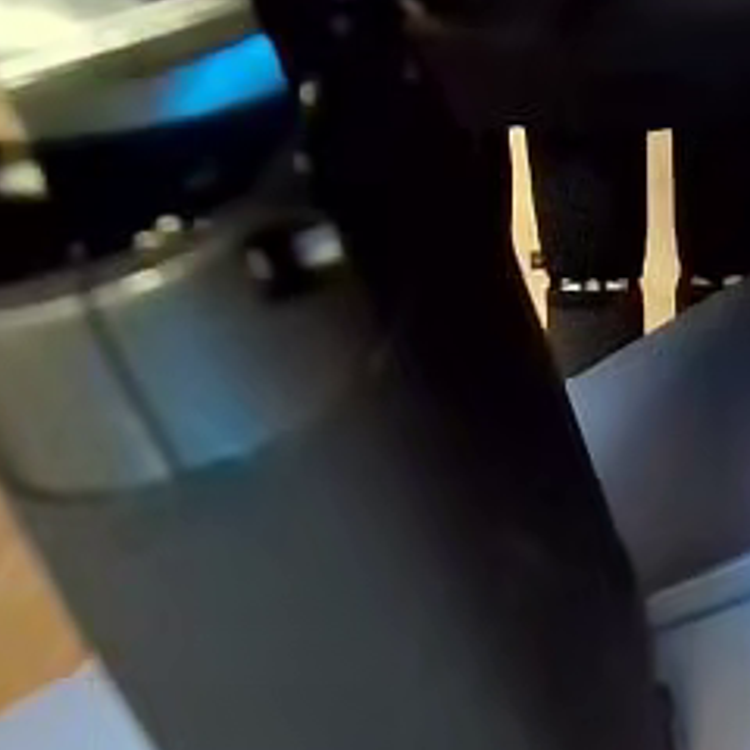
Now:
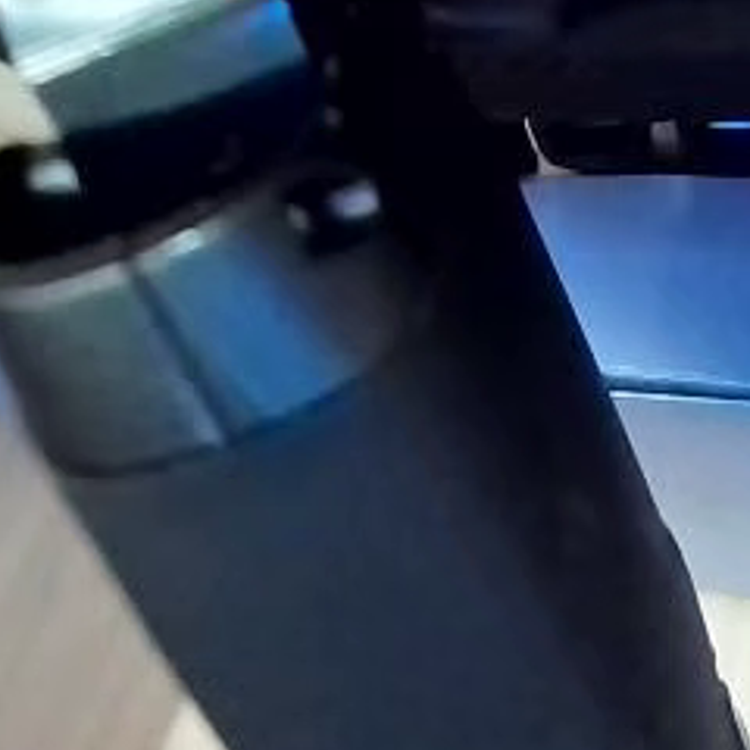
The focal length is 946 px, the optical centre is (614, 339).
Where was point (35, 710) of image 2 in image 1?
hidden
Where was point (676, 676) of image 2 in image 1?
on the gripper
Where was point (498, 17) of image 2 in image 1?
on the gripper
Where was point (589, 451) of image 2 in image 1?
on the gripper
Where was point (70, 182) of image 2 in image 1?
on the gripper
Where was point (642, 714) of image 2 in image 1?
on the gripper
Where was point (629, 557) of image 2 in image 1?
on the gripper
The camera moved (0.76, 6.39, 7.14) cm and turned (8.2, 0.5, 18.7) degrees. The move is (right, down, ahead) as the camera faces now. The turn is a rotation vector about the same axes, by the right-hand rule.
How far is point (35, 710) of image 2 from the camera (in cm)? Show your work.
In image 1: hidden, so can't triangulate
Estimated depth ≈ 30.9 cm
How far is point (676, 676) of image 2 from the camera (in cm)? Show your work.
In image 1: it moves with the camera, so can't triangulate
Estimated depth ≈ 7.0 cm
